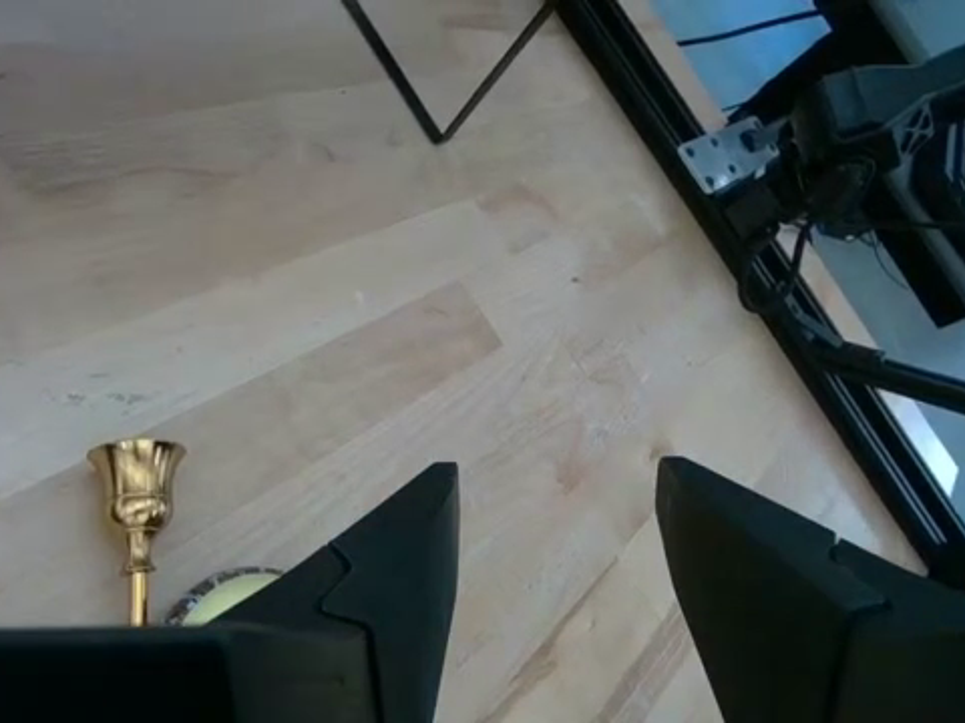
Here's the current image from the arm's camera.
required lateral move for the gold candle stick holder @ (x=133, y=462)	left
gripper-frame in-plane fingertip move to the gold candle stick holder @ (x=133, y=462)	5.5 inches to the left / 2.2 inches down
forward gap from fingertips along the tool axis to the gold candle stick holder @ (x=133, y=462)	4.3 inches
